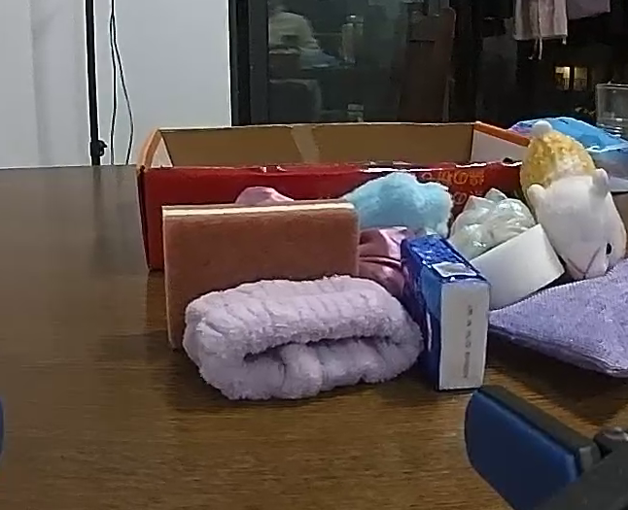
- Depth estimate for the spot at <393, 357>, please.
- It's 336 millimeters away.
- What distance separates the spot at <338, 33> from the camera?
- 2245 millimeters, roughly.
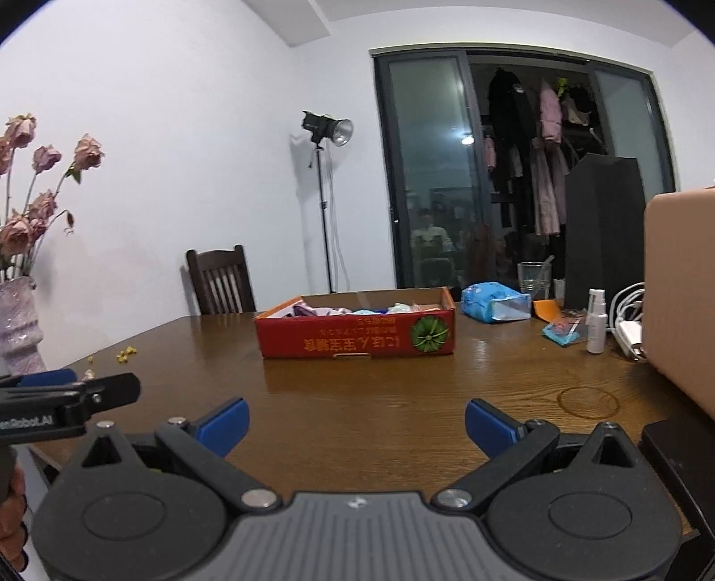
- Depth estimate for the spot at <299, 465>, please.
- It's 271 millimeters away.
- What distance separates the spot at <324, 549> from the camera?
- 43 millimeters, roughly.
